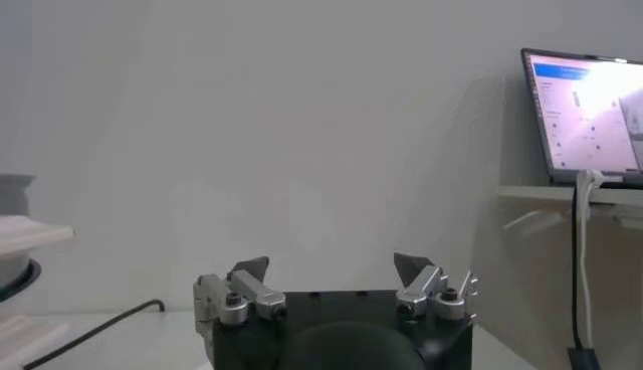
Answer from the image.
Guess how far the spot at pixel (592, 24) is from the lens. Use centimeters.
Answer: Seen from the camera, the spot at pixel (592, 24) lies at a depth of 68.9 cm.
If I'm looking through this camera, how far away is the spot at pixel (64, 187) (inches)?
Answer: The spot at pixel (64, 187) lies at roughly 20.1 in from the camera.
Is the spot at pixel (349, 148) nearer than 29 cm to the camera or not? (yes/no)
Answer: no
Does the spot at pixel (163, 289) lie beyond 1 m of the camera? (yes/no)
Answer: no
